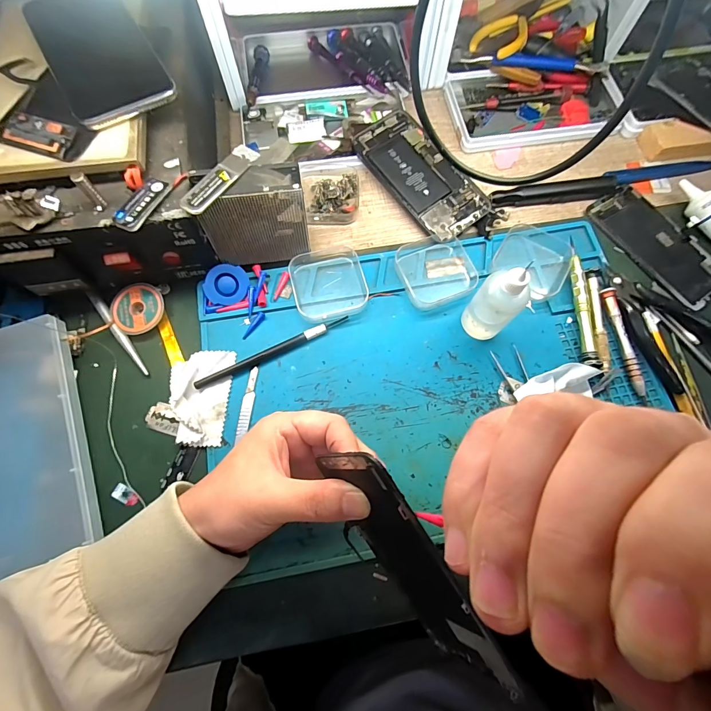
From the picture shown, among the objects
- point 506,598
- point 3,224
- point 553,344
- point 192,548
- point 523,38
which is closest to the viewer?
point 506,598

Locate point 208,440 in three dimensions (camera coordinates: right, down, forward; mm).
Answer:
(-116, 67, 280)

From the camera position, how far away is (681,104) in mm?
383

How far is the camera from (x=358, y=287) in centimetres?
32.0

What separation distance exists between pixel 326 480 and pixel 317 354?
13.1 cm

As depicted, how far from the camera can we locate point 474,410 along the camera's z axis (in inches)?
11.55

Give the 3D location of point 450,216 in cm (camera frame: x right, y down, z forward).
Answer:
(9.3, -13.5, 34.6)

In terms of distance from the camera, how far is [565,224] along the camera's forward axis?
0.35m

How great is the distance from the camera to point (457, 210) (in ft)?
1.15

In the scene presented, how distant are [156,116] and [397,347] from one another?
0.859ft

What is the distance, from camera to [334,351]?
0.31 meters

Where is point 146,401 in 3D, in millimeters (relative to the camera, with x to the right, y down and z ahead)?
(-171, 38, 292)

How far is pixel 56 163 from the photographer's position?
23.5cm

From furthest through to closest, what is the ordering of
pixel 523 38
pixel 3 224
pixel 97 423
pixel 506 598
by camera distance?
pixel 523 38, pixel 97 423, pixel 3 224, pixel 506 598

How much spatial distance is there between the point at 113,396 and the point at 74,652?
172mm

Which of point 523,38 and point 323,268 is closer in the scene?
point 323,268

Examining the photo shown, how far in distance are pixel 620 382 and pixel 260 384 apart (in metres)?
0.30

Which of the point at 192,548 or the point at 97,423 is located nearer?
the point at 192,548

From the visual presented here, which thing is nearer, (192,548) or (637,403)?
(192,548)

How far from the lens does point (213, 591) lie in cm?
21.7

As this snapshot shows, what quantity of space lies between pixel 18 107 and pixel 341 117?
0.908 feet

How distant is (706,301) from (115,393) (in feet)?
1.73

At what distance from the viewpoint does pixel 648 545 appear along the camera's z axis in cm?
6.4
